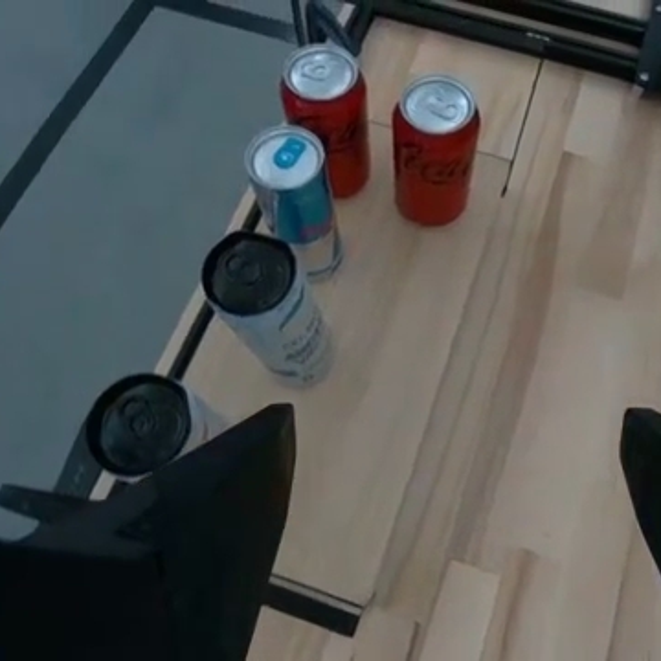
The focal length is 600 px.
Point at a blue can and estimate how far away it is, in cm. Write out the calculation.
Location: (283, 155)
Edge pixels: (262, 215), (332, 191)
Span in the image = sqrt((332 - 262)**2 + (215 - 191)**2) = 74 px
Physical span ~ 5.2 cm
Distance = focal length * physical span / span in the image = 600 * 5.2 / 74 = 42.2 cm
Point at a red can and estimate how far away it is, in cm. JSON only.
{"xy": [325, 90], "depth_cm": 43.1}
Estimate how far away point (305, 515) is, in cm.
43.9
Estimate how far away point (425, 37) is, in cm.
67.9
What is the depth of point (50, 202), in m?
1.531
